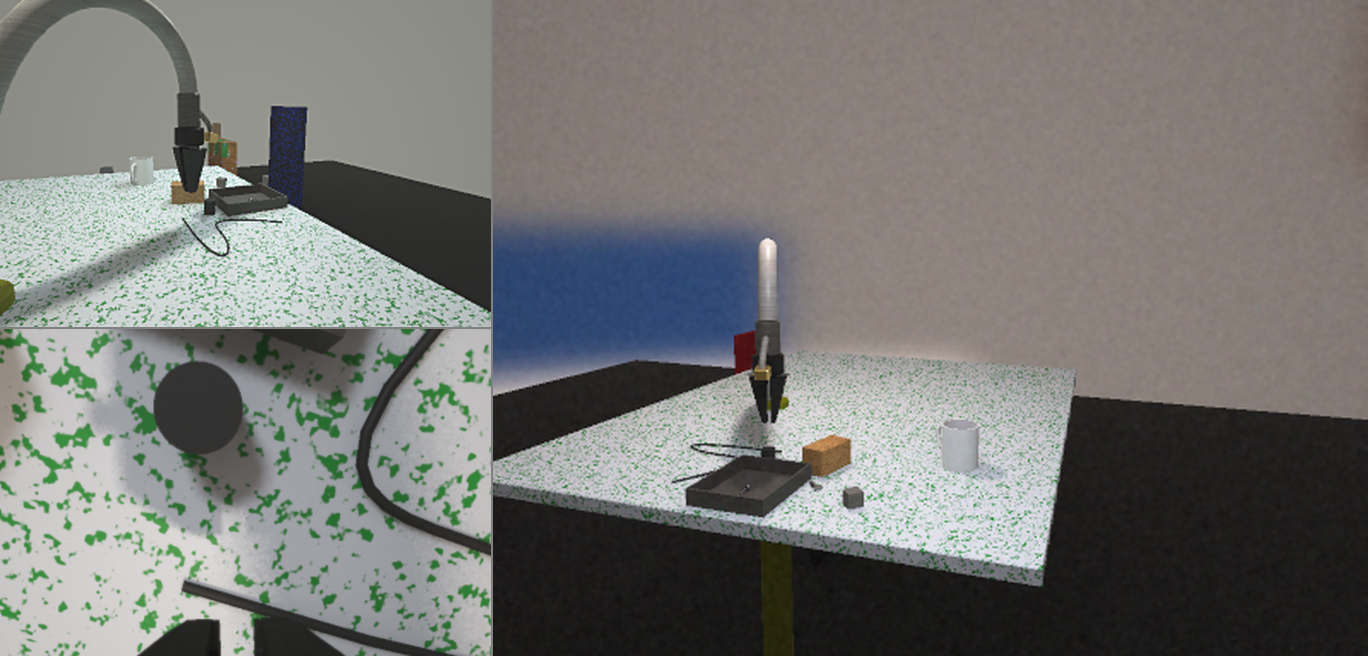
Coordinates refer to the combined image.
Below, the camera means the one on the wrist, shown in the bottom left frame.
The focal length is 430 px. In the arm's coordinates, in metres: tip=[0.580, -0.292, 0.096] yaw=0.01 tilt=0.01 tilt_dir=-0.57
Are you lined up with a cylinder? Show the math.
Cylinder: pixel (197, 408)
Spot straight below the gripper: (232, 565)
Error right in the picture ≈ -0.010 m
Error up in the picture ≈ 0.066 m
Picture right, in the arm's axes = (cos(yaw), sin(yaw)) = (cos(0.01), sin(0.01)) = (1.000, 0.010)
Picture up, in the arm's axes = (-sin(yaw), cos(yaw)) = (-0.010, 1.000)
Move = error right × picture right + error up × picture up = -0.010 × (1.000, 0.010) + 0.066 × (-0.010, 1.000) = (-0.011, 0.066) m
Goal = tip + move = (0.580, -0.292) + (-0.011, 0.066) = (0.569, -0.226) m
Length of the move = √((-0.011)² + 0.066²) = 0.067 m
Lined up (within 0.02 m)? 0.067 ≥ 0.02, so no
